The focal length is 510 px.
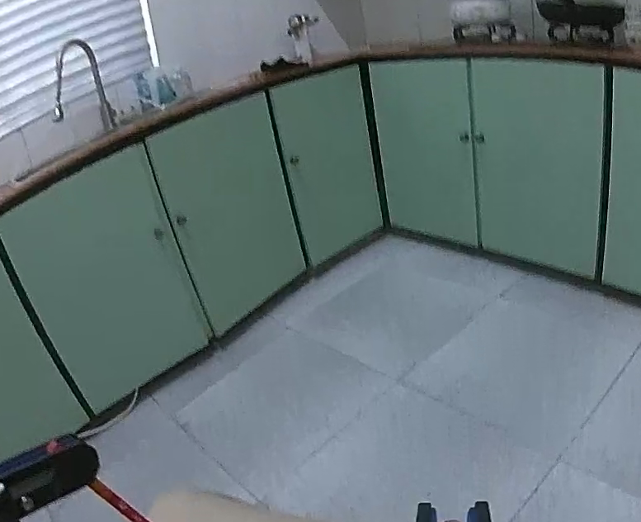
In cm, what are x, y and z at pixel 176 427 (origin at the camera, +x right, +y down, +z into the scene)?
(-43.6, 45.3, 138.9)

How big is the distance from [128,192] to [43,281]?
33.9cm

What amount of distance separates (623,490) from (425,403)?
1.782 ft

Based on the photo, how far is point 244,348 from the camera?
165.6 cm

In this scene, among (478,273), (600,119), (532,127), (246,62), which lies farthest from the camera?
(246,62)

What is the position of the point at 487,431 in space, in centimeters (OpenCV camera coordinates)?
(38.7, 39.5, 108.7)

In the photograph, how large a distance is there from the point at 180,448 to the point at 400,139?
51.29 inches

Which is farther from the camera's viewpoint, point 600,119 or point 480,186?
point 480,186

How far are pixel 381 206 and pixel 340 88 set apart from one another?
0.538m

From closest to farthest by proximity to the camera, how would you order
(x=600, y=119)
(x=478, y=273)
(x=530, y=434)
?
(x=530, y=434) → (x=600, y=119) → (x=478, y=273)

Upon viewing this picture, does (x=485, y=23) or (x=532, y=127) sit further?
(x=485, y=23)

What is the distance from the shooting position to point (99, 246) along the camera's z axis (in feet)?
4.490

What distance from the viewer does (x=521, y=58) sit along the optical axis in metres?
1.341

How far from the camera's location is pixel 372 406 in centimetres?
126.6

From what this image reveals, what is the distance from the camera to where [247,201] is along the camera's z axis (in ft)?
5.469

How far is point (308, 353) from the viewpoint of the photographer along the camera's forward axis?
1543 mm

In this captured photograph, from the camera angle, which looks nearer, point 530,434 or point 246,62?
point 530,434

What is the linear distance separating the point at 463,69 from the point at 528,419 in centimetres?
109.8

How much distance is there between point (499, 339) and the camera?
4.530ft

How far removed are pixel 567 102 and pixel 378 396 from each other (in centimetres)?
98.8

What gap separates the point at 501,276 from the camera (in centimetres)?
168.1

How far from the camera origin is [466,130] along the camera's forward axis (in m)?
1.614

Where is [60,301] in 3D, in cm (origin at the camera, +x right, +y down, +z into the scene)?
(-75.6, 6.6, 132.7)
